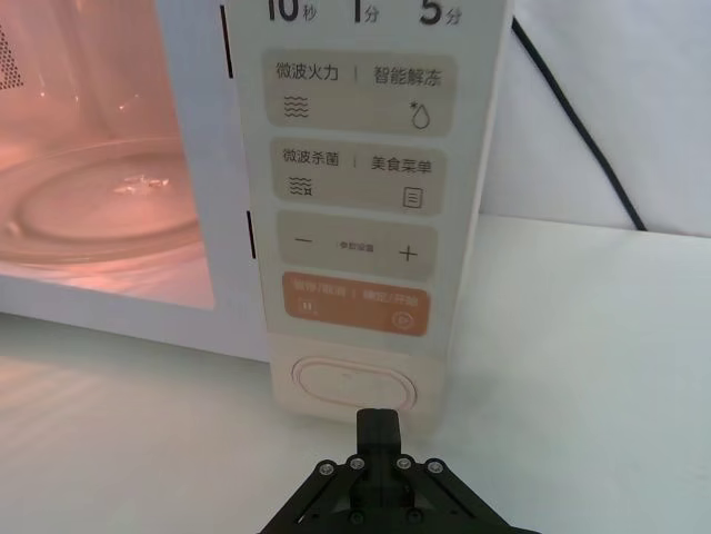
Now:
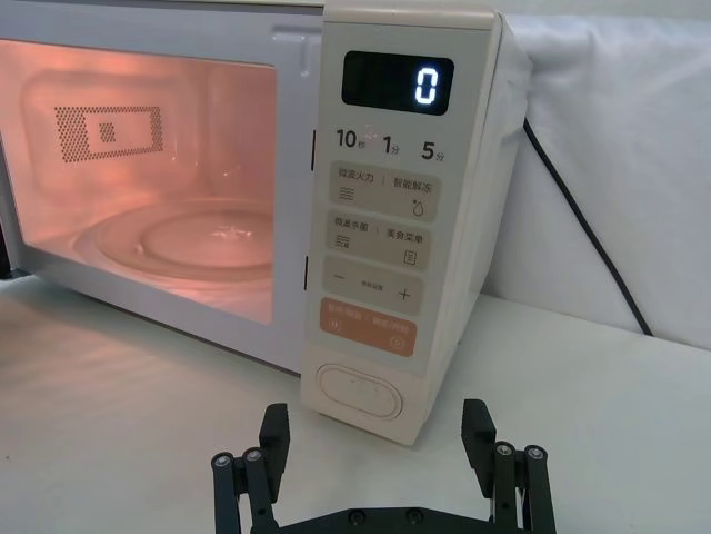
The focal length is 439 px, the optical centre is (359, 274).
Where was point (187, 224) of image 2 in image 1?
[79, 181]
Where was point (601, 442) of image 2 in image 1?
[636, 373]
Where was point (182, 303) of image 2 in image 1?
[88, 296]
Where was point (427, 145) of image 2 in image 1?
[427, 0]
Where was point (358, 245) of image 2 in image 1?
[326, 188]
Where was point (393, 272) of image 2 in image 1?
[388, 222]
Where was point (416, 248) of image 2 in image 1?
[421, 182]
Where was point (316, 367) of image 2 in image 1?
[290, 363]
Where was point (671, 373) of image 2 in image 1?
[678, 271]
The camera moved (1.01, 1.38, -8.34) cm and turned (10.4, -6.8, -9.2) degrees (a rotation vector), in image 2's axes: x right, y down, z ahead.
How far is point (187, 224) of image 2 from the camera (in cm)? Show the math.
Same point in image 1: (79, 181)
Lens distortion: small
Without the rotation = (79, 181) rotated by (-10.4, 6.8, 9.2) degrees = (164, 229)
Disparity in x = 164 − 187 = -23 px
Pixels from centre = 164 − 359 = -195 px
Depth = (focal length × move right − pixels from centre × move ahead) / disparity = (439 × 1.01 − (-195) × (-8.34)) / (-23) = (443.39 − 1626.3) / (-23) = -1182.91 / (-23) = 51.4 cm
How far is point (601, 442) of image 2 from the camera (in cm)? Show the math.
Same point in image 1: (636, 373)
Lens distortion: small
Without the rotation = (636, 373) rotated by (-10.4, 6.8, 9.2) degrees = (710, 531)
Disparity in x = 710 − 601 = 109 px
Pixels from centre = 710 − 359 = 351 px
Depth = (focal length × move right − pixels from centre × move ahead) / disparity = (439 × 1.01 − 351 × (-8.34)) / 109 = (443.39 − (-2927.34)) / 109 = 3370.73 / 109 = 30.9 cm
